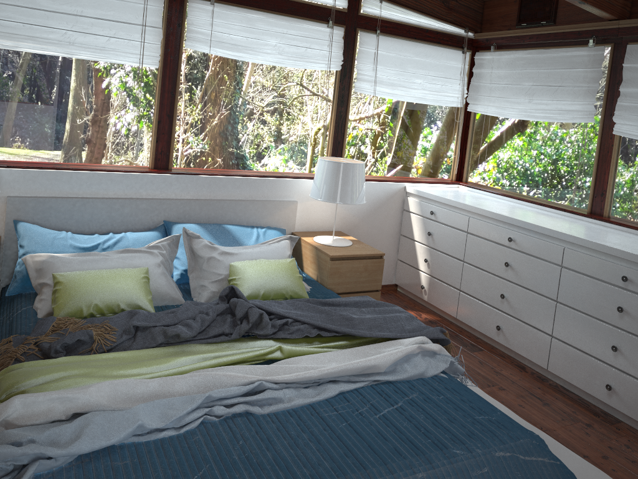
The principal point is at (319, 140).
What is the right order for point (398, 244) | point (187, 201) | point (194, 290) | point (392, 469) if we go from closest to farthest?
point (392, 469) < point (194, 290) < point (187, 201) < point (398, 244)

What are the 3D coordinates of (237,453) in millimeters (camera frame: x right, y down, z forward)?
(-269, 1023, 1782)

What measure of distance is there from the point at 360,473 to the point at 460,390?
779 mm

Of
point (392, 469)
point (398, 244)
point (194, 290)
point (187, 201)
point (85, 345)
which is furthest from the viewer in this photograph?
point (398, 244)

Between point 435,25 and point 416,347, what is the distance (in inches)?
116

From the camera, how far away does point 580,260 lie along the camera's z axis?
3.08 meters

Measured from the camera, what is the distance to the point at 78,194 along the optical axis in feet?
11.0

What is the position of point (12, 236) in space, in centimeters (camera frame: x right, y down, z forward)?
(-178, 55, 316)

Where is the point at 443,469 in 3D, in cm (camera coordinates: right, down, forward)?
(42, 111, 184)

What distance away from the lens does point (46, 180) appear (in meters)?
3.25

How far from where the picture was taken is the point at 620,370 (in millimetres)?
2855

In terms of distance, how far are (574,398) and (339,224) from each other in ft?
6.31

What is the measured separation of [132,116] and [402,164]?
2257mm

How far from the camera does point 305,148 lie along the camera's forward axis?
13.8ft

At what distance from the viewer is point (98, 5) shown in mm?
3386

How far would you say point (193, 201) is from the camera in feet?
12.0

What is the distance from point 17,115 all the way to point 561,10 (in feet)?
12.8

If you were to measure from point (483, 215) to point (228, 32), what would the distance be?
217 centimetres

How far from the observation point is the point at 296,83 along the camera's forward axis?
13.5 ft

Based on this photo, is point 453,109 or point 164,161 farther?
point 453,109

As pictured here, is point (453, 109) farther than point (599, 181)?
Yes

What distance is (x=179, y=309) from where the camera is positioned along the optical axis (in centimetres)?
252

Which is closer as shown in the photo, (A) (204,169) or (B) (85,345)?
(B) (85,345)
